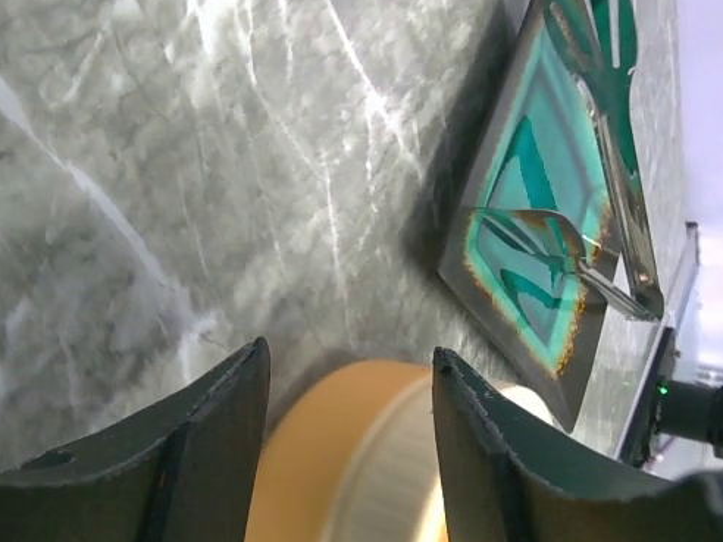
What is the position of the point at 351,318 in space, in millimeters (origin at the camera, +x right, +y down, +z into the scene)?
(-4, 18, 225)

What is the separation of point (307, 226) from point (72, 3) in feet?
0.311

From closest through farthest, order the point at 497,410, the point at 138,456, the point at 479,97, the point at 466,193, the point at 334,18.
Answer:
the point at 138,456 < the point at 497,410 < the point at 334,18 < the point at 466,193 < the point at 479,97

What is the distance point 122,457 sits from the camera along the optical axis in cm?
7.6

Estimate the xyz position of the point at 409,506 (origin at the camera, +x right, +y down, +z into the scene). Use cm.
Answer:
(1.3, 6.2, 14.9)

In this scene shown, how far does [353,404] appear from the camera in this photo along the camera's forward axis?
7.17 inches

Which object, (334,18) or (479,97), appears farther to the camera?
(479,97)

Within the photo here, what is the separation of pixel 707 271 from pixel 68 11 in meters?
0.903

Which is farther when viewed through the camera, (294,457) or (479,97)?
(479,97)

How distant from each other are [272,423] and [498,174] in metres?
0.164

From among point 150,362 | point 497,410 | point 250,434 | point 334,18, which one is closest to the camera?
point 497,410

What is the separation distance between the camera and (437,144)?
0.261 metres

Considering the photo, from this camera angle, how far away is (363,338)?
232 millimetres

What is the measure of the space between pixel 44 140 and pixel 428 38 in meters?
0.169

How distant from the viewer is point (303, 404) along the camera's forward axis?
0.191m

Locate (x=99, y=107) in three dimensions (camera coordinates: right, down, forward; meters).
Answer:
(-0.064, -0.040, 0.143)

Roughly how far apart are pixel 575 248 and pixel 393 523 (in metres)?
0.161

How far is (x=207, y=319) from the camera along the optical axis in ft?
0.567

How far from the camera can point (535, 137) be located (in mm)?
321

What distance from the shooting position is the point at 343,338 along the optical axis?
0.222 metres

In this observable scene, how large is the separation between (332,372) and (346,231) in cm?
5.3

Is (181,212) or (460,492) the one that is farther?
(181,212)

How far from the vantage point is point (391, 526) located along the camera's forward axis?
14.7cm
